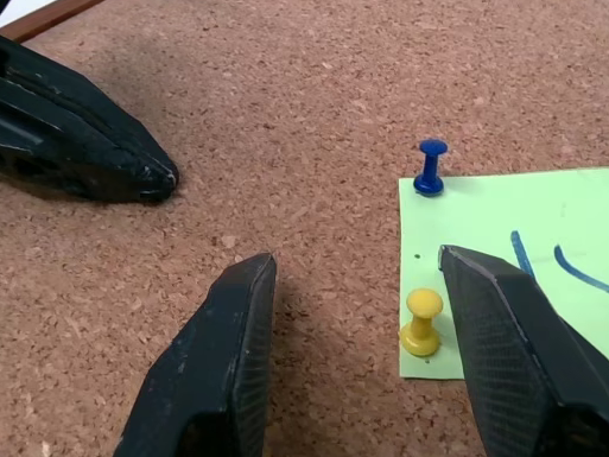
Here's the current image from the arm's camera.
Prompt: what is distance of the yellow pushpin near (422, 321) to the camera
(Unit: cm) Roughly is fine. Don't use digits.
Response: Nine centimetres.

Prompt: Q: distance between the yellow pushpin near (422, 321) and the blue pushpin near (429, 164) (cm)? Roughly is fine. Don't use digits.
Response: Four centimetres.

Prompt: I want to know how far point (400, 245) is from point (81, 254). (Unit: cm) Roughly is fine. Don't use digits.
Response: Eight centimetres.

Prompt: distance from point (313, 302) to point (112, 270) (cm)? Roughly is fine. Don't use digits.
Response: Five centimetres.

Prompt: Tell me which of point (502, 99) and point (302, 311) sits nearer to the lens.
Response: Point (302, 311).

